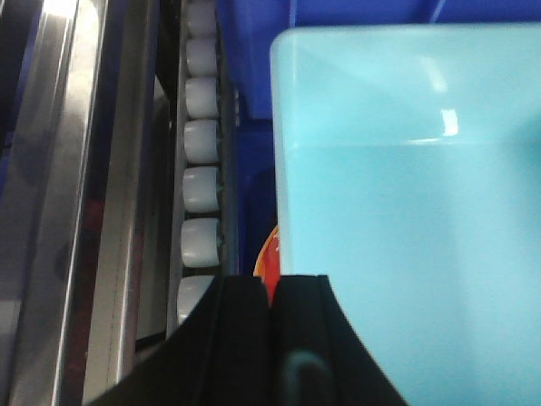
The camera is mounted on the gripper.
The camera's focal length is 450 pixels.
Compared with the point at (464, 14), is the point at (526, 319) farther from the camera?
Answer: Yes.
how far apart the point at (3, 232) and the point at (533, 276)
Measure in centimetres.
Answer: The estimated distance from the point at (533, 276) to the point at (3, 232) is 31.8 centimeters.
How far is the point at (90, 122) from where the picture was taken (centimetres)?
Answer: The distance from the camera to the point at (90, 122) is 29.9 centimeters.
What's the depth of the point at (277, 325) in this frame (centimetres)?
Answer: From where the picture was taken, the point at (277, 325) is about 9.5 centimeters away.
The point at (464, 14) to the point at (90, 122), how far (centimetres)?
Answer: The point at (90, 122) lies at a distance from the point at (464, 14) of about 23.5 centimeters.
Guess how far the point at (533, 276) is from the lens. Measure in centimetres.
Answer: Seen from the camera, the point at (533, 276) lies at a depth of 27.9 centimeters.
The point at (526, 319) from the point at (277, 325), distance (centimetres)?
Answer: The distance from the point at (526, 319) to the point at (277, 325) is 23.5 centimeters.
